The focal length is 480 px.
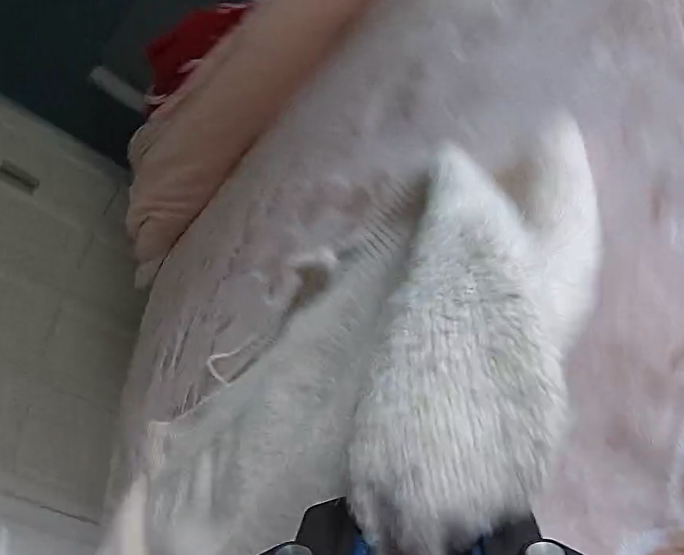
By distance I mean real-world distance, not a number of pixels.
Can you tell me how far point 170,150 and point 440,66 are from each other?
0.821m

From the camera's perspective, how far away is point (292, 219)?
50.4 centimetres

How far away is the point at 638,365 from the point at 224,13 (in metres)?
1.446

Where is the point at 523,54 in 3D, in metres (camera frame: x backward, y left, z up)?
(-0.300, -0.119, 0.162)

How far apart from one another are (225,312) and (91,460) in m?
1.096

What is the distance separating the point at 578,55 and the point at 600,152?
9.7cm

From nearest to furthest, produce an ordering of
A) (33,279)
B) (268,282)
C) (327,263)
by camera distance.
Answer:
(327,263) < (268,282) < (33,279)

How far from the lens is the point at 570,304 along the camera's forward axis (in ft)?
0.533

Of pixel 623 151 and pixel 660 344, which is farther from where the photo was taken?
pixel 623 151

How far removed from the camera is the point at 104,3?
5.097ft

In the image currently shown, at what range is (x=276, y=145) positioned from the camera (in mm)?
763

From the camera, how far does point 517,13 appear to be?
1.119 feet

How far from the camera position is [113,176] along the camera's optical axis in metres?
2.102

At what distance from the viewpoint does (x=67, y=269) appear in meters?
1.647

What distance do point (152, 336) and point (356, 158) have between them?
0.611 metres

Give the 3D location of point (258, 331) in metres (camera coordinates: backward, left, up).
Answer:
(-0.441, 0.078, -0.048)

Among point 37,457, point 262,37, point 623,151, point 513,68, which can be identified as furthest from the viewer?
point 37,457

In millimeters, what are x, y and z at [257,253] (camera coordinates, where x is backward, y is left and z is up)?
(-556, 98, 29)

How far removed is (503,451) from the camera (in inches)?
3.63

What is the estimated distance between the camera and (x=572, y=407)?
5.95 inches

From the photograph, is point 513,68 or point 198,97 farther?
point 198,97

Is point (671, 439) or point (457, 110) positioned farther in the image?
point (457, 110)

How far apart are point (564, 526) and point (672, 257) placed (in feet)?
0.338
